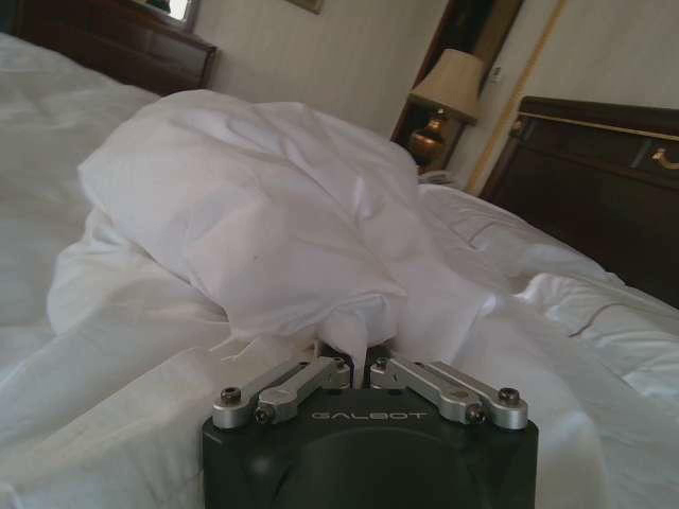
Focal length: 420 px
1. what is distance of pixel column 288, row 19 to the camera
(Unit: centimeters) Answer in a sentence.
In this image, the depth of pixel column 288, row 19 is roughly 323.1cm.
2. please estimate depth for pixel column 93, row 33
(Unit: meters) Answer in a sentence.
The depth of pixel column 93, row 33 is 2.632m.
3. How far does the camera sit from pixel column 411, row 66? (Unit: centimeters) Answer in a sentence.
The camera is separated from pixel column 411, row 66 by 353.2cm.
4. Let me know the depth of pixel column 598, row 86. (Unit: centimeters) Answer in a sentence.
Seen from the camera, pixel column 598, row 86 lies at a depth of 167.8cm.
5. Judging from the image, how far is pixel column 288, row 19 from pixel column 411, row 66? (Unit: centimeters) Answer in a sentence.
A string stretched from pixel column 288, row 19 to pixel column 411, row 66 would measure 108.7cm.
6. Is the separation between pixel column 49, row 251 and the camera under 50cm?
Yep.
